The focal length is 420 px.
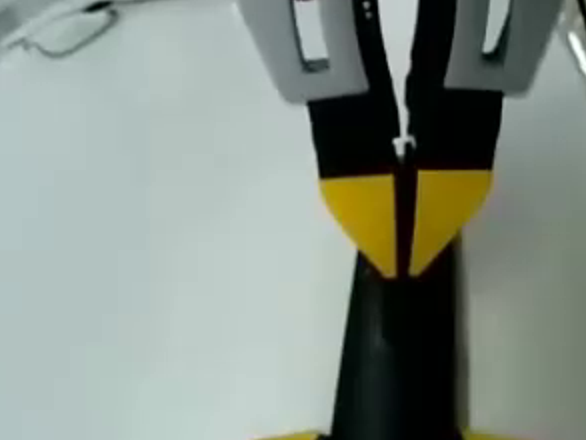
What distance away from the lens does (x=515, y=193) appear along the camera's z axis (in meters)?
0.180

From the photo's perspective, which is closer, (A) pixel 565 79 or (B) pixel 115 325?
(B) pixel 115 325

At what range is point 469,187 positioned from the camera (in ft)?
0.375

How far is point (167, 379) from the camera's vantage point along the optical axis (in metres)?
0.155

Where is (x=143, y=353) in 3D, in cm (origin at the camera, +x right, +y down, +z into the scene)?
(-6.5, 5.4, 16.5)

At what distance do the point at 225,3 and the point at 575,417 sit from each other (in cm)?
54.3

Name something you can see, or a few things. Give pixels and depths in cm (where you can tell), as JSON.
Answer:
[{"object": "black remote control", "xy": [391, 377], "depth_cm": 12.6}, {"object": "cable", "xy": [75, 27]}, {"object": "white table", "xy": [35, 307], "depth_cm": 19.5}]

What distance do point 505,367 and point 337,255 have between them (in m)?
0.082

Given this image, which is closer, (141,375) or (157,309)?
(141,375)

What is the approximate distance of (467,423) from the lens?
119mm

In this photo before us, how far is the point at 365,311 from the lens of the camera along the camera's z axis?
5.74 inches

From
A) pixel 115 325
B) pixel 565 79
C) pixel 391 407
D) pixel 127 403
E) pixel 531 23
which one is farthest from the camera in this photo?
pixel 565 79

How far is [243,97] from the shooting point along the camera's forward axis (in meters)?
0.291

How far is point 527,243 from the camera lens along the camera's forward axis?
0.526 feet

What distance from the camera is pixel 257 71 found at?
1.039ft

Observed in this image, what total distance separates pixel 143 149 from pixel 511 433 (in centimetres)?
26.1

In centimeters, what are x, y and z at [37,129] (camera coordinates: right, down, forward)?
(-25.3, -8.4, 34.8)

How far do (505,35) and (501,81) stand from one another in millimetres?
13
